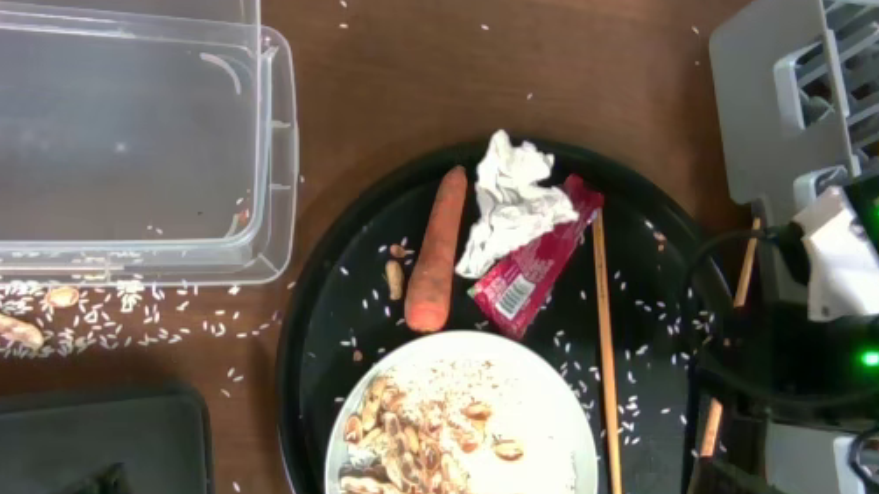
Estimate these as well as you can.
After a horizontal flip of this photo, the gripper would be on which side of the white tissue: left or right?
Answer:
right
Suppose a grasp at the current spot misses the red wrapper. Seen from the camera, which side of the red wrapper did the empty grasp land on, left or right?
Answer:
left
For a loop over y counting down from height-1 in top-left-origin pixel coordinates, which is reached first, the red wrapper or the white tissue?
Answer:
the red wrapper
